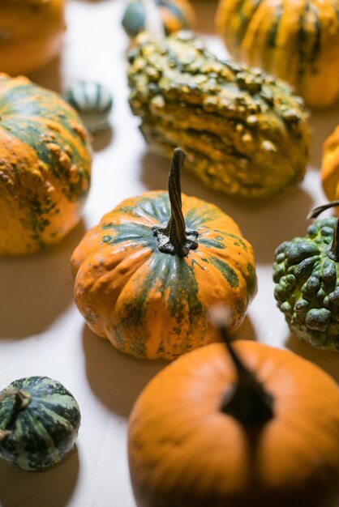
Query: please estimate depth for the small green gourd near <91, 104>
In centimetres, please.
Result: It's 73.5 centimetres away.
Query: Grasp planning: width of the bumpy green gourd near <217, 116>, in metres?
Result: Somewhere near 0.082 metres.
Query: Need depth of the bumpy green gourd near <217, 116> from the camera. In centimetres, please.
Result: Close to 67.1 centimetres.
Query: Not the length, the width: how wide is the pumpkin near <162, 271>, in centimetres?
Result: I'd put it at 11.0 centimetres.
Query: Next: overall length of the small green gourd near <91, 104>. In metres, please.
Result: I'd guess 0.042 metres.
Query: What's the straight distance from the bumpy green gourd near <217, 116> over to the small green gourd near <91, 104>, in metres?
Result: About 0.115 metres, straight-line.
